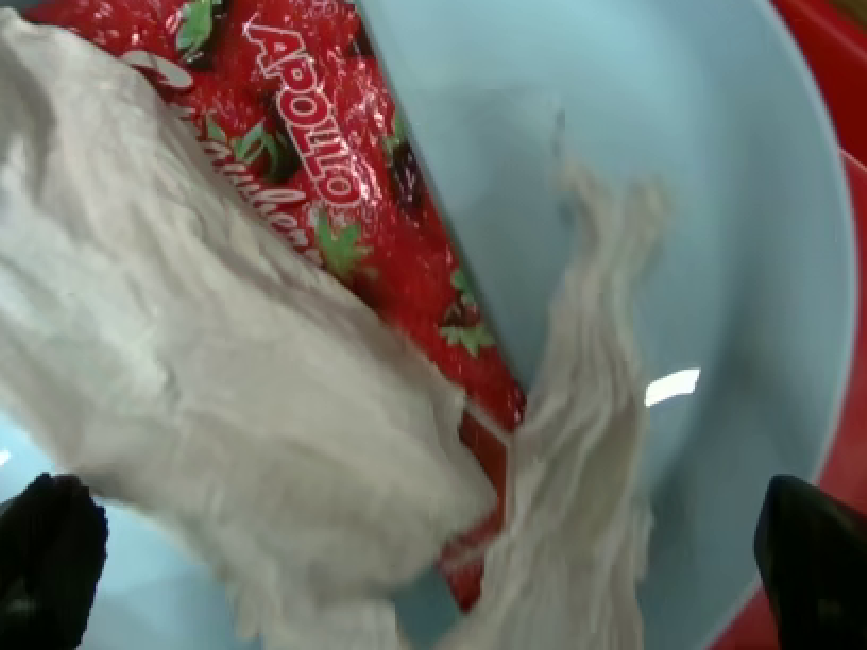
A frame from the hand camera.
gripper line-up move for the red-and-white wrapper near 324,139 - Left 18mm, up 38mm.
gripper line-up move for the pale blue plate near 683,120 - Right 49mm, up 40mm.
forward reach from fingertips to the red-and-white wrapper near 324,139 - 52mm.
